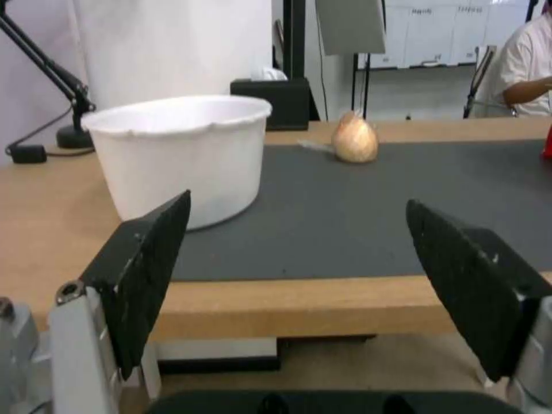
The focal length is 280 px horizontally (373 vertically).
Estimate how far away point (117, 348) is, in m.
0.079
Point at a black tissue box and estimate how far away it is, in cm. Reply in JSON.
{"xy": [288, 96], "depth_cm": 71.3}
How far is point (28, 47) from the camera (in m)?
0.612
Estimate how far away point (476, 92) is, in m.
2.019
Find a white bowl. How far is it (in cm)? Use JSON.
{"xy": [164, 148], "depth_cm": 27.8}
